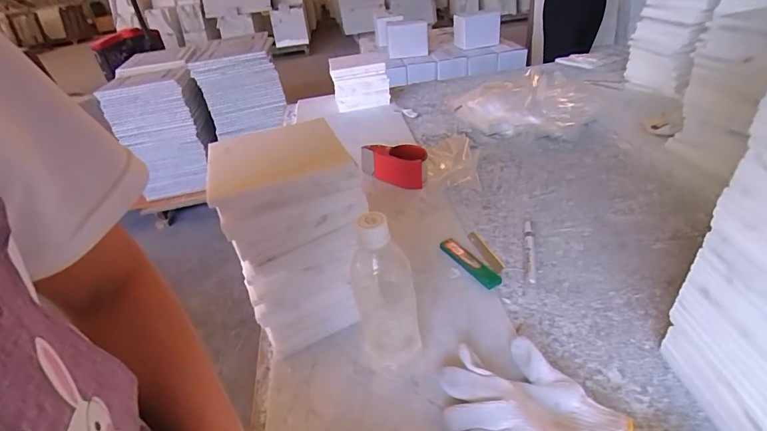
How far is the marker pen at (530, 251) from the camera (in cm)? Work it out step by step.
Edges: (528, 220), (531, 283)
Actual span across the view ≈ 9.8 cm
Span in the image = √((531 - 528)² + (283 - 220)²) = 63 px
Focal length ≈ 400 px
Distance from the camera = focal length × actual span / span in the image = 400 × 9.8 / 63 = 62.2 cm
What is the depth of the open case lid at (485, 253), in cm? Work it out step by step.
Edges: (468, 233), (502, 272)
Actual span across the view ≈ 8.2 cm
Span in the image = √((502 - 468)² + (272 - 233)²) = 52 px
Distance from the camera = focal length × actual span / span in the image = 400 × 8.2 / 52 = 63.1 cm
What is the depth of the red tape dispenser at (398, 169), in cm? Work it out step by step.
Edges: (361, 159), (427, 159)
Actual span across the view ≈ 13.4 cm
Span in the image = 427 - 361 = 66 px
Distance from the camera = focal length × actual span / span in the image = 400 × 13.4 / 66 = 81.2 cm
